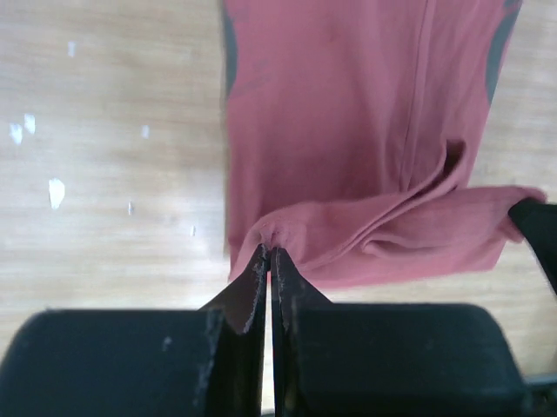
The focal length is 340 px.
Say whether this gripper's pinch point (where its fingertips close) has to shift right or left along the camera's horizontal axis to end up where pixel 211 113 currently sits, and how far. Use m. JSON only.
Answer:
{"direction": "left", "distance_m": 0.041}

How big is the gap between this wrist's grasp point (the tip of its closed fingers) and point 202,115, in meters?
0.121

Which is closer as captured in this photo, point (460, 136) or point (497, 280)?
point (460, 136)

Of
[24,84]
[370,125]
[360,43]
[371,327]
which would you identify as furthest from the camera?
[370,125]

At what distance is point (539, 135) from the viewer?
0.295 meters

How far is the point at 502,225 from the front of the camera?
215mm

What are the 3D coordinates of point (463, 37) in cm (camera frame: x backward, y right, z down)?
(-24.3, 13.3, -12.5)

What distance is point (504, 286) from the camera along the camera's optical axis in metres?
0.352

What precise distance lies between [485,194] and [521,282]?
0.681 ft

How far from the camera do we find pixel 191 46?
0.210 meters

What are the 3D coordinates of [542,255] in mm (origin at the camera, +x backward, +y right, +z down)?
(-193, 151, 26)

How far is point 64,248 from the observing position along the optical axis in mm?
235

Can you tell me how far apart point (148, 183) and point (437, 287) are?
27.7 centimetres

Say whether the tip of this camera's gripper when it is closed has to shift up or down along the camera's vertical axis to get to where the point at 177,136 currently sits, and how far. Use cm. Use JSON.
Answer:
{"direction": "up", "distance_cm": 6.7}

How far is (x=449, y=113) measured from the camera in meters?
0.261

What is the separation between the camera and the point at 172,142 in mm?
227

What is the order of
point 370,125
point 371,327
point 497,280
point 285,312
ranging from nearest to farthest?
point 371,327 < point 285,312 < point 370,125 < point 497,280

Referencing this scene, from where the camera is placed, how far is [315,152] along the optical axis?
9.85 inches

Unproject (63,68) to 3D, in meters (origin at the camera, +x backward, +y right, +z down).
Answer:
(-0.199, -0.127, -0.084)

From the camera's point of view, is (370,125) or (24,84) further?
(370,125)

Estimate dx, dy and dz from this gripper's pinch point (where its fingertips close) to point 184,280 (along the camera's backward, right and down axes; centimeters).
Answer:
(-11.5, -7.1, 3.6)

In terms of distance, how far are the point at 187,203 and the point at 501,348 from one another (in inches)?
9.08

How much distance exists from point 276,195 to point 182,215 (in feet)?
0.228

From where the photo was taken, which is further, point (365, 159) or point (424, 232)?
point (365, 159)

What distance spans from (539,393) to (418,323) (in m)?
0.543

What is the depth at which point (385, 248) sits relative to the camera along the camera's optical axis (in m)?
0.217

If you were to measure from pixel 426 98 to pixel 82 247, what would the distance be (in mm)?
272
